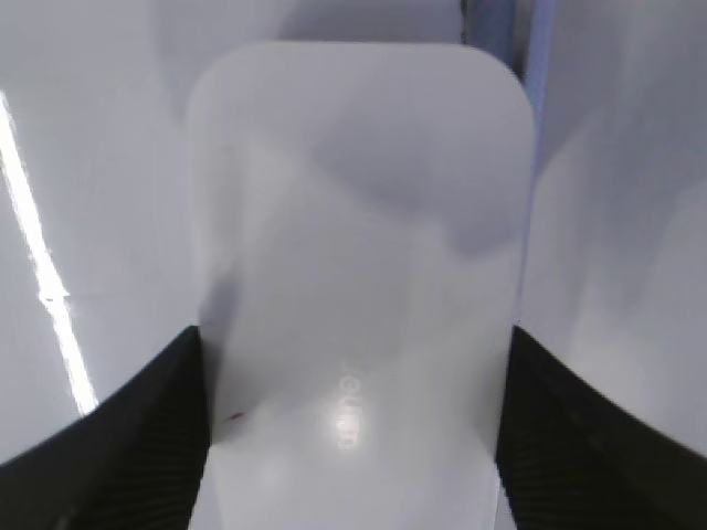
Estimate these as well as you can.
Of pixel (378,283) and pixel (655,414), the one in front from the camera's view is pixel (378,283).
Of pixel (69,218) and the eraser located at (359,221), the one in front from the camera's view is the eraser located at (359,221).
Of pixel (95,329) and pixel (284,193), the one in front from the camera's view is pixel (284,193).
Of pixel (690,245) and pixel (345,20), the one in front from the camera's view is pixel (345,20).
